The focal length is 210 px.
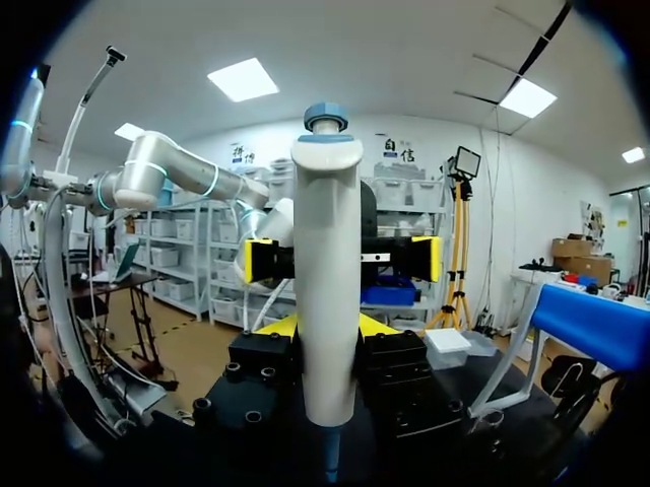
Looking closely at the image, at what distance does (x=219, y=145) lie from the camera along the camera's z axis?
8.814ft

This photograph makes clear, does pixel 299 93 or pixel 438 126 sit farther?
pixel 438 126

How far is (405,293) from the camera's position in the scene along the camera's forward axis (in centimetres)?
164.6

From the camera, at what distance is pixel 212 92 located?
1.764 meters

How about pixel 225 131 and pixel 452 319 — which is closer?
pixel 452 319

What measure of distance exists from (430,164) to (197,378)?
3039 mm

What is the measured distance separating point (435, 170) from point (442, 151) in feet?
0.942

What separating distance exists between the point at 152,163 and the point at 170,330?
2200 mm

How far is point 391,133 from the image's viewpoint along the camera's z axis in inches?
89.07

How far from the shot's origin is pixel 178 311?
216.6 centimetres

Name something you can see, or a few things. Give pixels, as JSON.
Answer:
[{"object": "pipette", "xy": [327, 255]}]

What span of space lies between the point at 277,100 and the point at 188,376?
287.2cm

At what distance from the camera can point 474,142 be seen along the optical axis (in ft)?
6.779

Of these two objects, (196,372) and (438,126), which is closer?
(196,372)

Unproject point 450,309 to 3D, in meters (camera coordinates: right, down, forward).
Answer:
(0.982, 0.592, 1.469)

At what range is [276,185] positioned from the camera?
1.939 m

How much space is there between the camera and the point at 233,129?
104.68 inches

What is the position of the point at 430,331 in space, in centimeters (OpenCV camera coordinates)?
(29.2, 27.3, 52.9)
